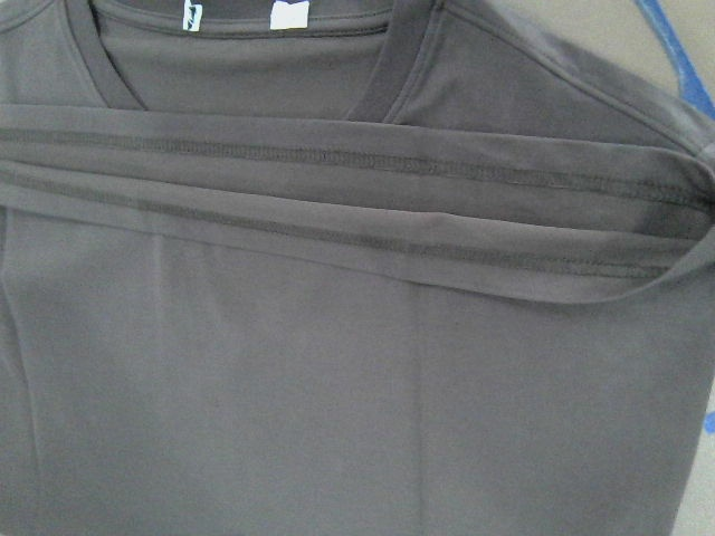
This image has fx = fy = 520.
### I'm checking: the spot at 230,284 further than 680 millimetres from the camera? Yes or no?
No.

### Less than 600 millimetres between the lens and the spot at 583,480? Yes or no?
Yes.

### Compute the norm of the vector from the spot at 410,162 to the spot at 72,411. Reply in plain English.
About 281 millimetres.

